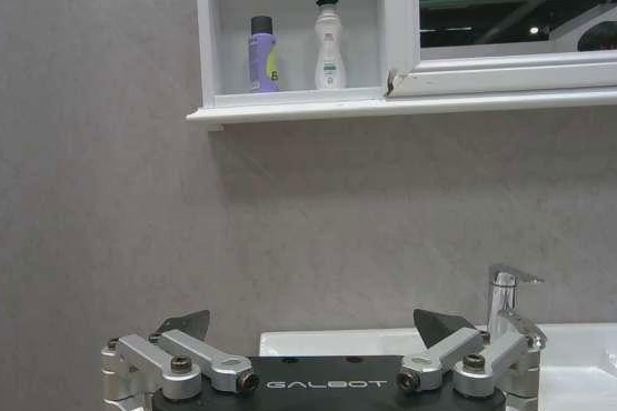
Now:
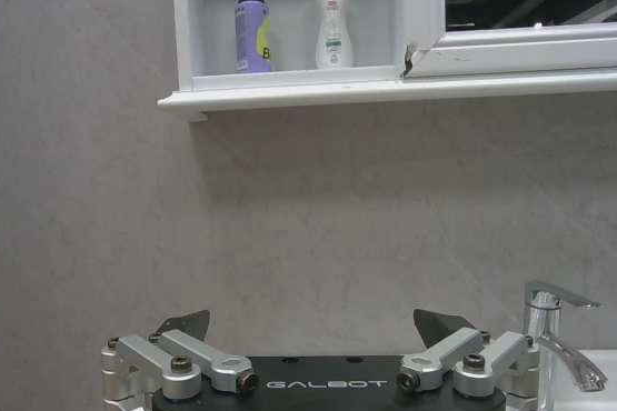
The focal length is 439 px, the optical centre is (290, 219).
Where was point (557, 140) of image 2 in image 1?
[517, 147]
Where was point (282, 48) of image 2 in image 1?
[287, 71]
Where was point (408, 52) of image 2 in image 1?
[390, 77]
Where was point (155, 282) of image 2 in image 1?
[178, 268]
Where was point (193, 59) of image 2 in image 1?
[214, 81]
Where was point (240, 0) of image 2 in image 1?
[253, 32]
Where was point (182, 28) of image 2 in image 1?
[206, 56]
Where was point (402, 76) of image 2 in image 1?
[386, 95]
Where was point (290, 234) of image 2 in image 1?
[294, 227]
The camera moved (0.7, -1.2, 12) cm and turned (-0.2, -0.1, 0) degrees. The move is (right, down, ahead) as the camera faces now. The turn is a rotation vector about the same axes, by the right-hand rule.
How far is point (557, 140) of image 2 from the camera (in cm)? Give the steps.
Same point in image 1: (517, 147)
Lens distortion: small
With the camera's turn undone = (517, 147) rotated by (0.2, 0.1, 0) degrees = (518, 145)
Disparity in x = 518 - 557 = -39 px
Pixels from centre = 518 - 290 = 228 px
Depth = (focal length · move right - pixels from centre · move ahead) / disparity = (439 · 0.7 - 228 · 12) / (-39) = (307.3 - 2736) / (-39) = -2428.7 / (-39) = 62.3 cm
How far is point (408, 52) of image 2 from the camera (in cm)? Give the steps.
Same point in image 1: (390, 77)
Lens distortion: small
With the camera's turn undone = (390, 77) rotated by (0.2, 0.1, 0) degrees = (391, 75)
Disparity in y = 75 - 52 = 23 px
Pixels from centre = 75 - 219 = -144 px
Depth = (focal length · move down - pixels from centre · move ahead) / disparity = (439 · (-1.2) - (-144) · 12) / 23 = (-526.8 - (-1728)) / 23 = 1201.2 / 23 = 52.2 cm
